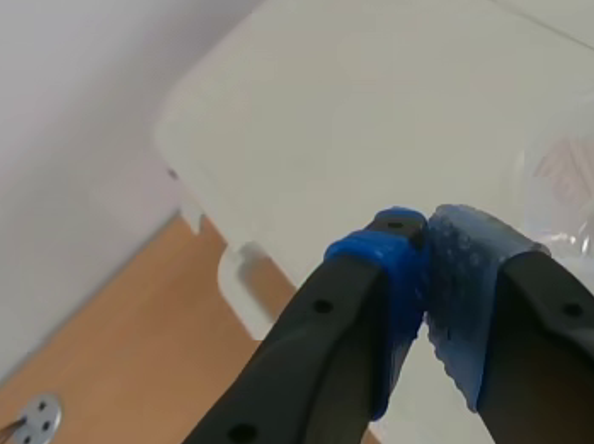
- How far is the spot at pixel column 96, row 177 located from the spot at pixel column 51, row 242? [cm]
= 9.6
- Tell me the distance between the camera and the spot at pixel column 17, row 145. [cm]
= 74.7
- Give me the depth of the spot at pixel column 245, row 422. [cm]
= 7.0
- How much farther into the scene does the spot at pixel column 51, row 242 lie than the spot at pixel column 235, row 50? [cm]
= 21.4
